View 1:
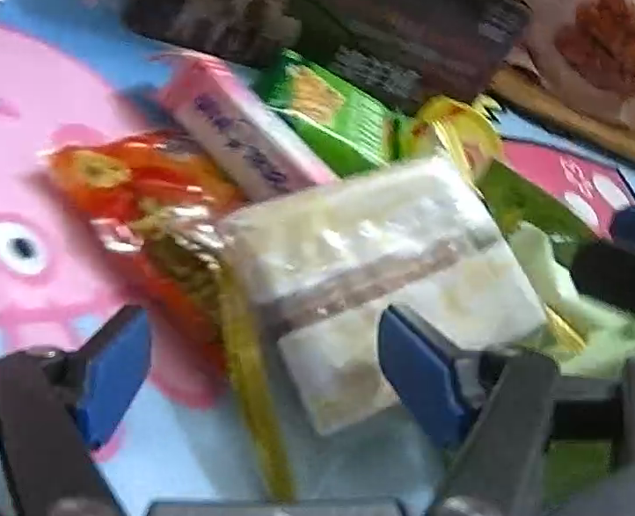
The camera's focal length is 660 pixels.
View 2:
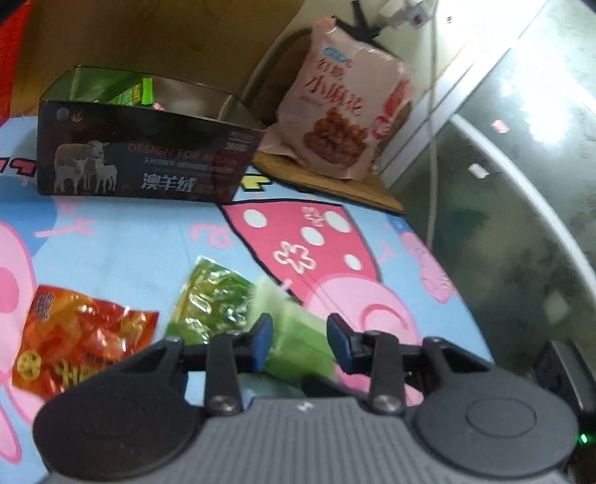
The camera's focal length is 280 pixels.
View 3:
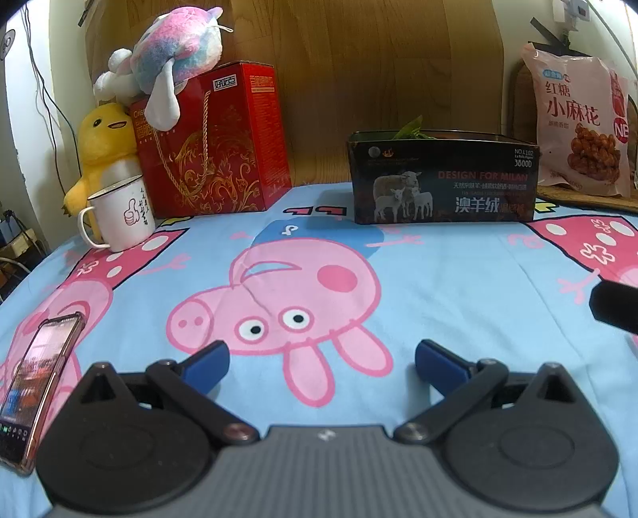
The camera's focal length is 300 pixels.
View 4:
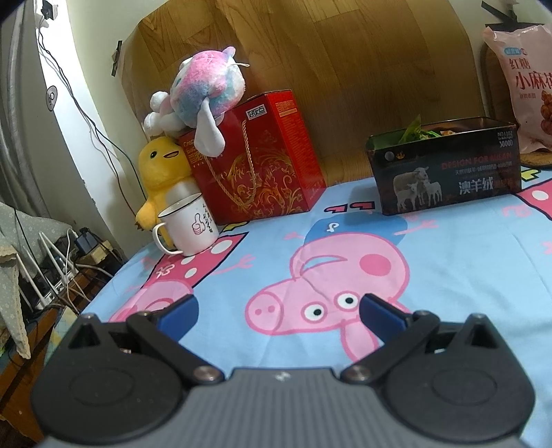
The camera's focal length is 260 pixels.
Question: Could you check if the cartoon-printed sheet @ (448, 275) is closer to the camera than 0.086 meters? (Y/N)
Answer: N

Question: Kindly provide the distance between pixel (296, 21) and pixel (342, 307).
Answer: 0.466 meters

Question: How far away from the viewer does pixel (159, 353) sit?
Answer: 0.065 meters

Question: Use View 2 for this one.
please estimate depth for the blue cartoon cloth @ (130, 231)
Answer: 0.184 meters

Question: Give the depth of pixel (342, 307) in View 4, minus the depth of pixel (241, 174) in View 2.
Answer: -0.051 meters

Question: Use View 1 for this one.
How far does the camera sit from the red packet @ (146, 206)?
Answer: 0.198 meters

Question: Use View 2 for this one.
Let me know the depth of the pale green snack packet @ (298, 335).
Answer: 0.166 meters

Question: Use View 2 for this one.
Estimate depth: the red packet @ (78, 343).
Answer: 0.107 meters

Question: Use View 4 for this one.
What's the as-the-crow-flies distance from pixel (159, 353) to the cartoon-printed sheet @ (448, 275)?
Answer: 0.206 meters

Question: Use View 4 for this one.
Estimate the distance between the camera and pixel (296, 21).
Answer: 0.340 meters

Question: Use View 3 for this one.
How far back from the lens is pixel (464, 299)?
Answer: 0.182 meters

